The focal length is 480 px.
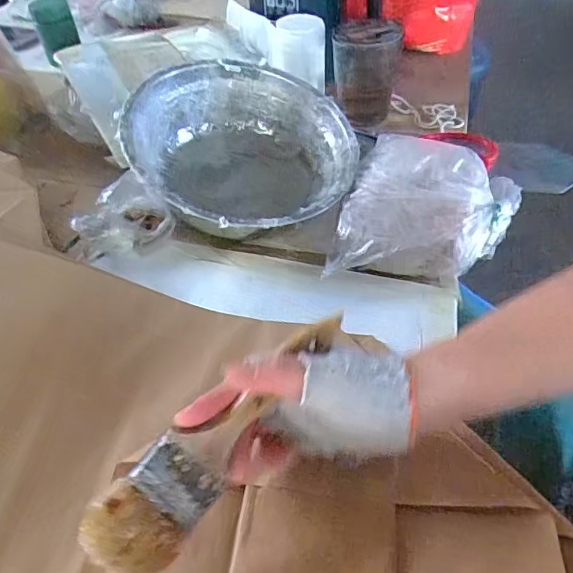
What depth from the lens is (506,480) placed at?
0.31 meters

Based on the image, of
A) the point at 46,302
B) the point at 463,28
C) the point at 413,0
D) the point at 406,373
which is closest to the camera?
the point at 406,373

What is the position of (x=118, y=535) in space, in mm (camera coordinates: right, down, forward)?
(-88, 130, 249)

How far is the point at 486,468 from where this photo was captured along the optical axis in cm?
32.0

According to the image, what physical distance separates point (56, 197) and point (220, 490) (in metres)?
0.46

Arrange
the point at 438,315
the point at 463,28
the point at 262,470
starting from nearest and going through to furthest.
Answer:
the point at 262,470 < the point at 438,315 < the point at 463,28

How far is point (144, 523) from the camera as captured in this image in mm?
252

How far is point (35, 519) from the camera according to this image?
30.8cm

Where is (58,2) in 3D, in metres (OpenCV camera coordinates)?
(-0.370, -0.461, 0.774)

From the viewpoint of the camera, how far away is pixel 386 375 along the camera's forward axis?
0.28 metres

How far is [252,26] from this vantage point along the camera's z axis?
660 millimetres

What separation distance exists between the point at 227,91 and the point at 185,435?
1.357 feet

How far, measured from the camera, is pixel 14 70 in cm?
66.0

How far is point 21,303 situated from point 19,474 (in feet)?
0.42

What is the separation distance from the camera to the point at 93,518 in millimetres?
252

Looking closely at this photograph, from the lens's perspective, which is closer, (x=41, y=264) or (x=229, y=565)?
(x=229, y=565)

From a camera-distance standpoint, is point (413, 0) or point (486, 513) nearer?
point (486, 513)

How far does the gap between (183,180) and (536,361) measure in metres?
0.40

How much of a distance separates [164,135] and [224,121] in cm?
8.0

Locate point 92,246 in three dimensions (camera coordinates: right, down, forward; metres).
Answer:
(-0.199, -0.041, 0.489)

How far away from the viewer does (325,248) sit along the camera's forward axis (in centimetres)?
49.2

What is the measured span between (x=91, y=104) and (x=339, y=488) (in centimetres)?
51.4

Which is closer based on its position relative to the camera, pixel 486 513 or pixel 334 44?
pixel 486 513
